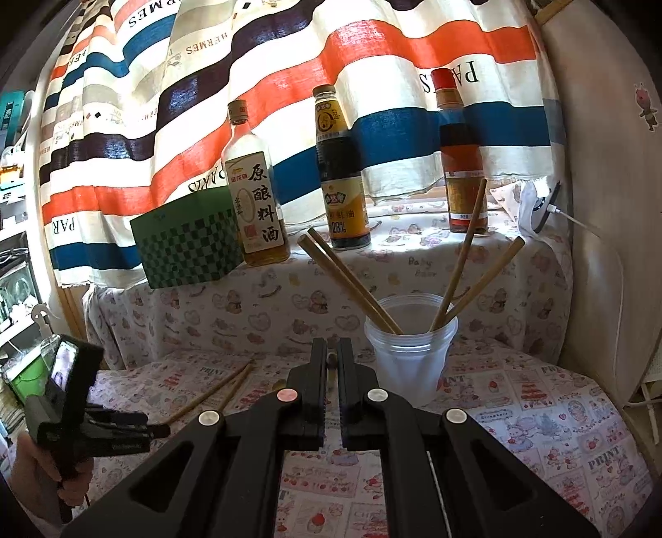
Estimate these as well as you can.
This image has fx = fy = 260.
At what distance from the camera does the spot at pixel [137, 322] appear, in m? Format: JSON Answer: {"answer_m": 0.446}
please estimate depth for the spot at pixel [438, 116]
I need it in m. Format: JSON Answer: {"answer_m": 0.289}
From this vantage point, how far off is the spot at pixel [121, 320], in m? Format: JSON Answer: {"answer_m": 0.463}
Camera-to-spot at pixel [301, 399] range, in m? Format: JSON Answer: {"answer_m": 0.076}
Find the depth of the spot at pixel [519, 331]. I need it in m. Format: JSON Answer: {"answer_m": 0.291}
